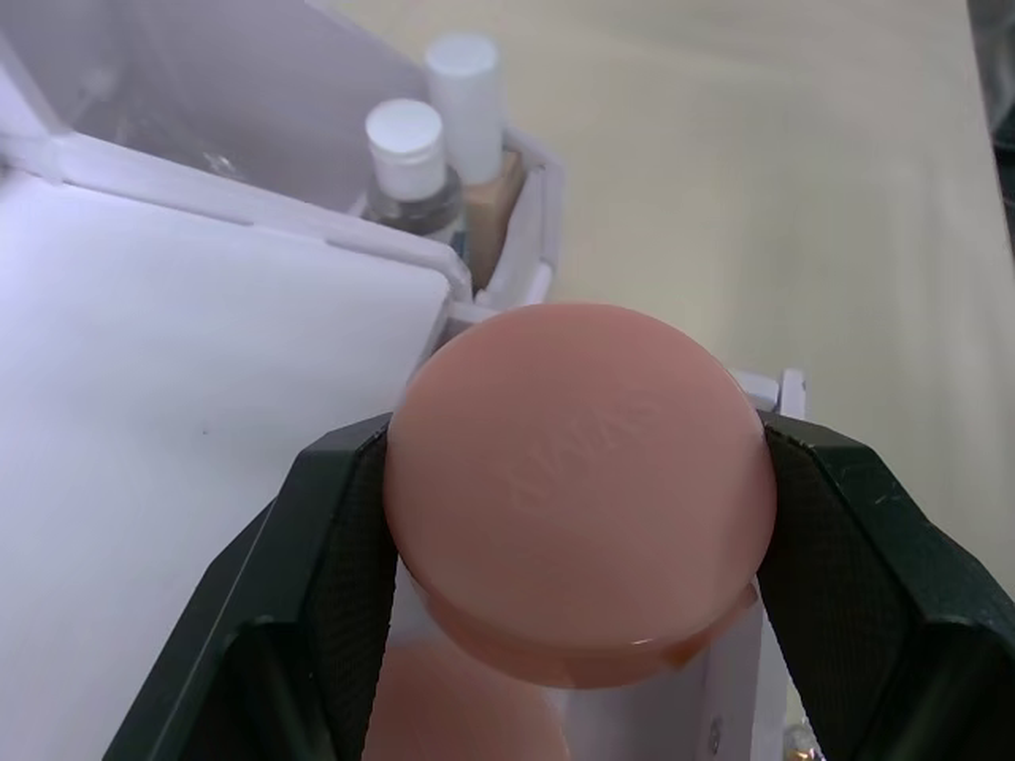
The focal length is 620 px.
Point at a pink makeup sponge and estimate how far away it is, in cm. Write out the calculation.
Position in the image: (579, 482)
Endpoints: (386, 495), (774, 495)
Size in pixels = 774 - 386 = 388 px
Actual size ≈ 5.0 cm
Distance = focal length × actual size / size in pixels = 620 × 5.0 / 388 = 8.0 cm
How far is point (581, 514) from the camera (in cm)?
7.5
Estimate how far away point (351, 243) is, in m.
0.15
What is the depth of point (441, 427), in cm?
8.3
